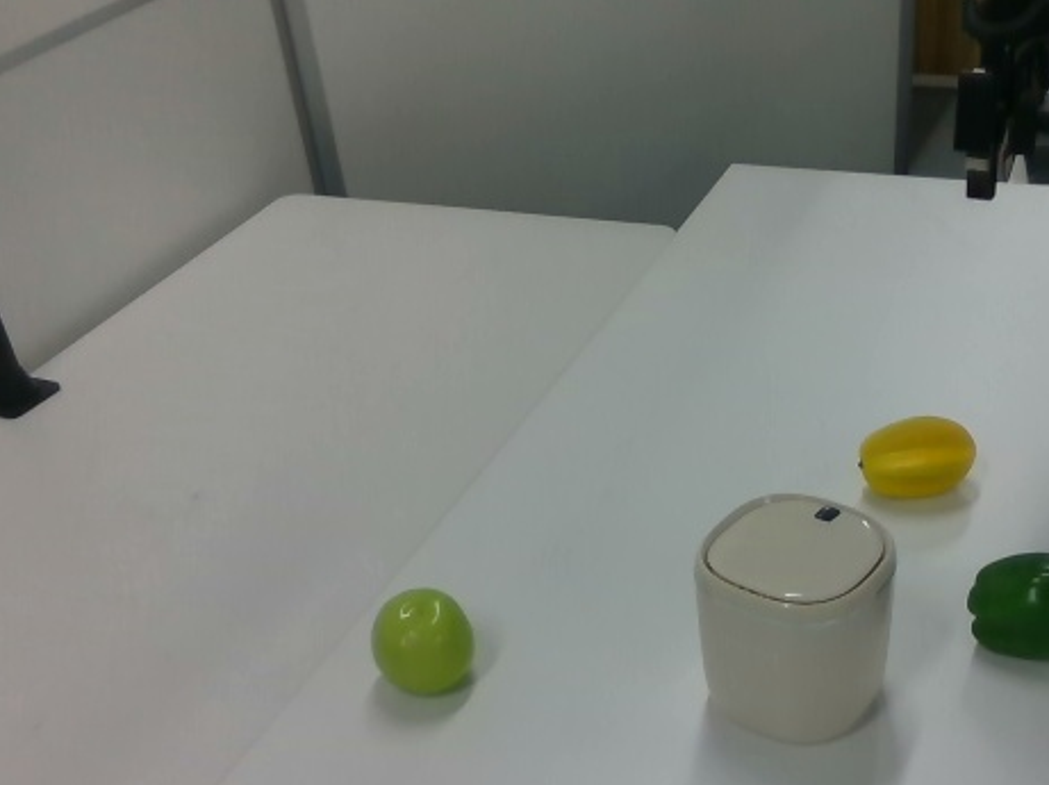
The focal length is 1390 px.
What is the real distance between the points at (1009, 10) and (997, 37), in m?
0.02
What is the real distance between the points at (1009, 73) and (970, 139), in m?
0.06
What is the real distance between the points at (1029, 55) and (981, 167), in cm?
9.0
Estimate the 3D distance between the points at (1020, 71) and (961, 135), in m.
0.07
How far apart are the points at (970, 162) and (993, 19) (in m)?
0.10
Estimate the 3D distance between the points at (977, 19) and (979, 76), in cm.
4.5
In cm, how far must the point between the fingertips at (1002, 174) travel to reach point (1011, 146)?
4.3
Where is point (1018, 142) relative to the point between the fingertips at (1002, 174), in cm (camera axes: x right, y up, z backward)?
1.9, 3.2, -2.3
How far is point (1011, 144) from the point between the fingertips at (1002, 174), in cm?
4.3
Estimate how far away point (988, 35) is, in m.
1.00
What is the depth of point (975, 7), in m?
1.00
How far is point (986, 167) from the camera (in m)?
1.04
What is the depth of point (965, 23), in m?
1.02
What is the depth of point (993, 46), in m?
1.00
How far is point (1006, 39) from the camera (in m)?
1.00
